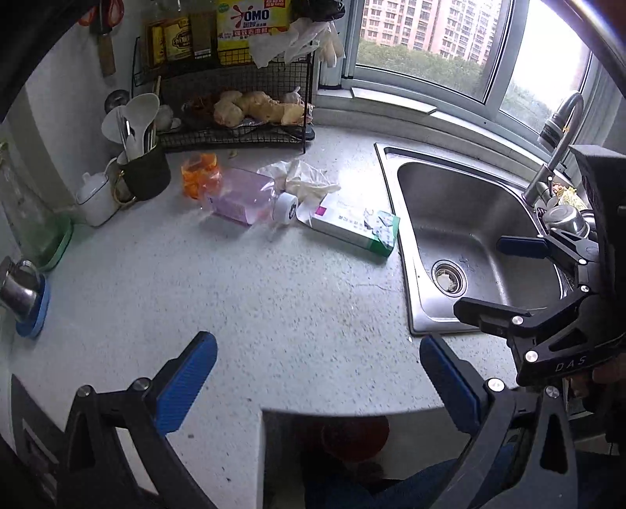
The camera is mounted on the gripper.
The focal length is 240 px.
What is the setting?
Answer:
It is a kitchen with a window.
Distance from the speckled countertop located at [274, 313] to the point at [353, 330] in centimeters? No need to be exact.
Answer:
9 cm
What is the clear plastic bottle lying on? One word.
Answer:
Countertop
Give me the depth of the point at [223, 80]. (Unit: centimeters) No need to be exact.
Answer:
37 cm
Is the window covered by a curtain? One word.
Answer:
No
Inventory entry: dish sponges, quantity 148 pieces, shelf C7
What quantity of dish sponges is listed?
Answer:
148 pieces
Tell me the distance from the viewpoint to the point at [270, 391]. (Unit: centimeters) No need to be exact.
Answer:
20 cm
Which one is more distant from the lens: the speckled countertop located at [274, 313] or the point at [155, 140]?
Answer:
The point at [155, 140]
